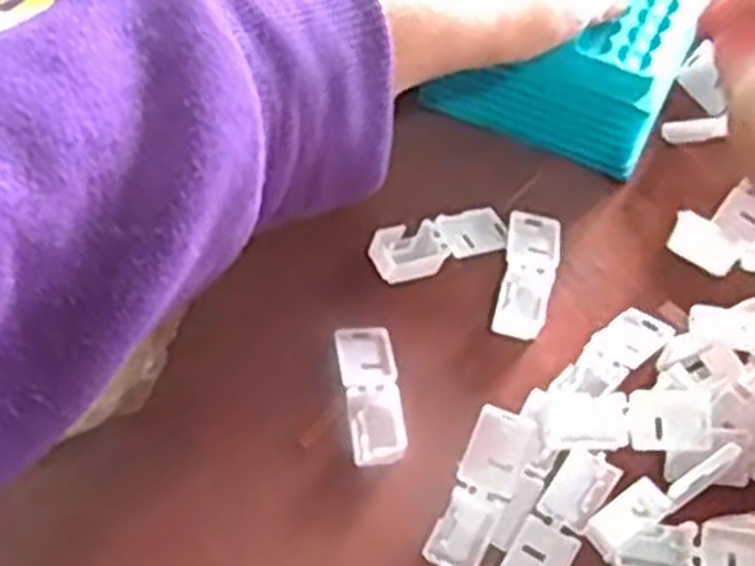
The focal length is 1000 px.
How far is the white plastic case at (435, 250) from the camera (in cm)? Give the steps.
Opposite edges: (369, 261), (506, 228)
Physical size ≈ 5.4 cm
Size in pixels = sqrt((506 - 369)^2 + (261 - 228)^2) = 141 px
Depth = focal length * physical size / size in pixels = 1000 * 5.4 / 141 = 38.3 cm
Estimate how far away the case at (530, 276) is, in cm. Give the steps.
Opposite edges: (538, 215), (517, 340)
Physical size ≈ 4.8 cm
Size in pixels = sqrt((538 - 517)^2 + (340 - 215)^2) = 127 px
Depth = focal length * physical size / size in pixels = 1000 * 4.8 / 127 = 37.8 cm
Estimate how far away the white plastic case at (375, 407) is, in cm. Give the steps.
Opposite edges: (361, 328), (382, 468)
Physical size ≈ 5.0 cm
Size in pixels = sqrt((382 - 361)^2 + (468 - 328)^2) = 142 px
Depth = focal length * physical size / size in pixels = 1000 * 5.0 / 142 = 35.2 cm
